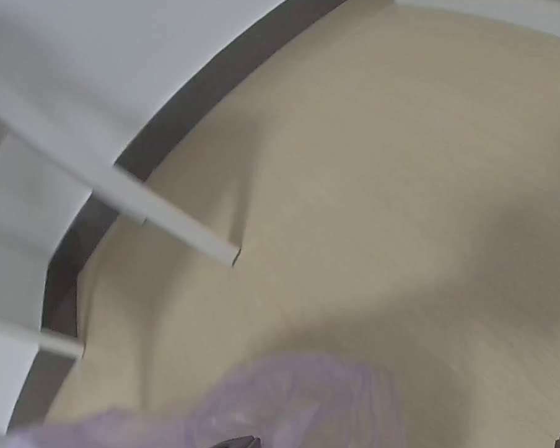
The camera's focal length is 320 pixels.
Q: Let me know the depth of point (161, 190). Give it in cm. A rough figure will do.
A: 78
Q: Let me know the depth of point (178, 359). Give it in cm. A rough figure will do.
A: 45
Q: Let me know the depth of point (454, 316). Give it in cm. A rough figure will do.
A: 25
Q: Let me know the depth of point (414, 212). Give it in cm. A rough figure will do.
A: 33
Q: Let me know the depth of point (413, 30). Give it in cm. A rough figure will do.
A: 54
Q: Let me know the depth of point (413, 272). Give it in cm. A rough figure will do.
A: 29
